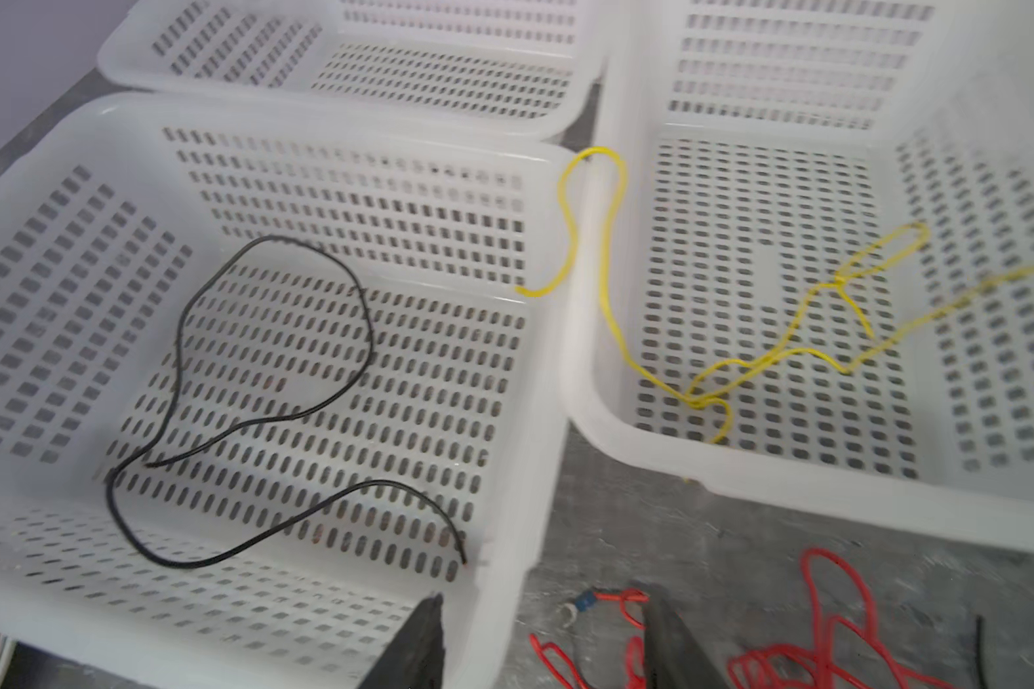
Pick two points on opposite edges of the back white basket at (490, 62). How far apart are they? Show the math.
Physical size ≈ 34.5 cm
Edges: (98, 65), (600, 65)
Apparent size = 600 − 98 = 502 px
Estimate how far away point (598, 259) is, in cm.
20.7
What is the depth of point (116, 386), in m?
0.306
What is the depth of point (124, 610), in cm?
17.1
